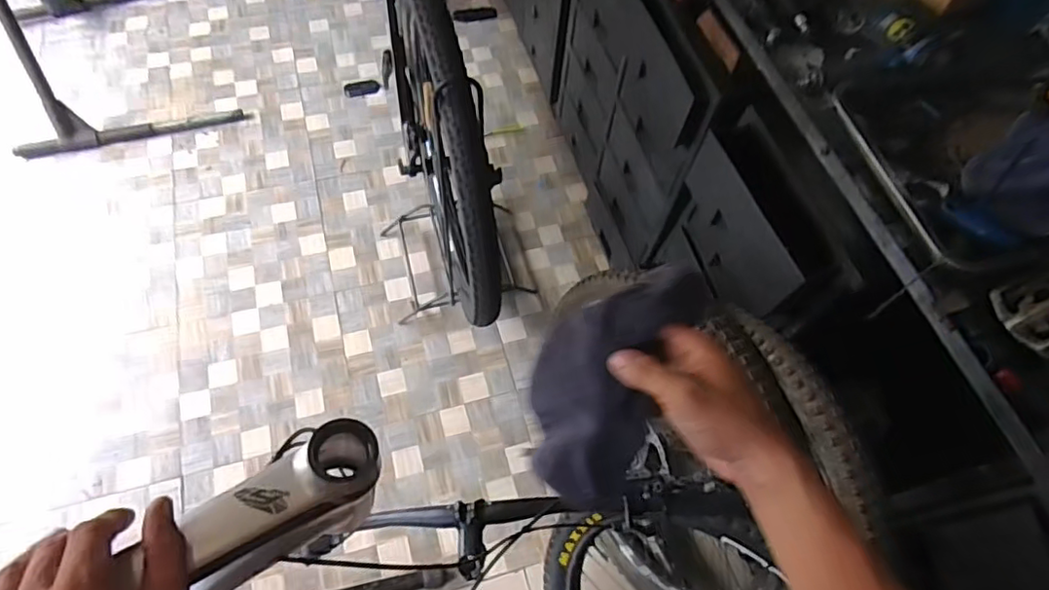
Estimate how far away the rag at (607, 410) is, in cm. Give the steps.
Opposite edges: (680, 263), (570, 505)
True size ~ 22.1 cm
Size in the image = sqrt((680 - 570)**2 + (505 - 263)**2) = 266 px
Focal length ~ 600 px
Depth = focal length * true size / size in the image = 600 * 22.1 / 266 = 49.8 cm
